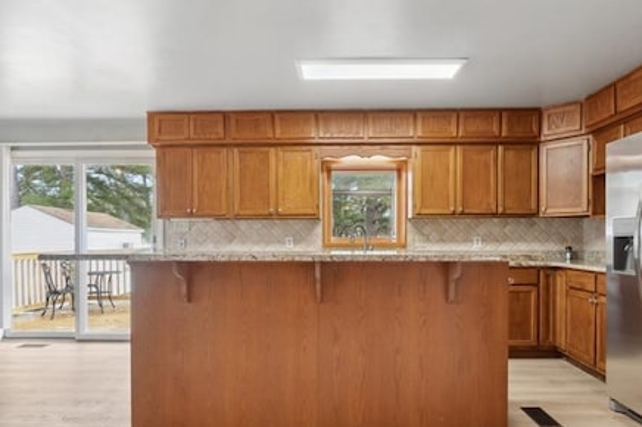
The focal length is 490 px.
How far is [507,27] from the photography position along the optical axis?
2991mm

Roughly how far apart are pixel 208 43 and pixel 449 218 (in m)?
3.07

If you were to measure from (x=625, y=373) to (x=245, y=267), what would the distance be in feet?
8.21

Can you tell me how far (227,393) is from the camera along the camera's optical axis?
9.31 feet

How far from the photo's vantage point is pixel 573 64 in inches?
143

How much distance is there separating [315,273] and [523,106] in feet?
10.5

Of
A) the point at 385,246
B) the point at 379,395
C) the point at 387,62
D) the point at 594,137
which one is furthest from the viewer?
the point at 385,246

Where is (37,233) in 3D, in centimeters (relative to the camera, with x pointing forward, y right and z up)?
(582, -330, -24)

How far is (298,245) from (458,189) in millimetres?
1802

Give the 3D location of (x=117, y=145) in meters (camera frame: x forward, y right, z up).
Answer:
(5.65, -2.29, 0.76)

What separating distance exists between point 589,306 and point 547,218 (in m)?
1.39

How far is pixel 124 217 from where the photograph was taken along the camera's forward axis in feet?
18.7

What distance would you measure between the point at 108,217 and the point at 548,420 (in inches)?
194

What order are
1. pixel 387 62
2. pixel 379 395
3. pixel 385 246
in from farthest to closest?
pixel 385 246, pixel 387 62, pixel 379 395

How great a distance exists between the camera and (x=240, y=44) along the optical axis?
10.8 feet

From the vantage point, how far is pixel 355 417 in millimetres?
2795

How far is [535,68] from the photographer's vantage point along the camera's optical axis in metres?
3.73

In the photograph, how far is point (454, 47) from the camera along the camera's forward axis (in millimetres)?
3305

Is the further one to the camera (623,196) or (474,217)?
(474,217)

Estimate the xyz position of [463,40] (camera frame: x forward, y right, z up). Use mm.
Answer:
(3183, 915, 1104)

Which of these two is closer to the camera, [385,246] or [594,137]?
[594,137]

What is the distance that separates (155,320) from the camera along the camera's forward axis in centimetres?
289

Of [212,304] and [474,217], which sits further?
[474,217]
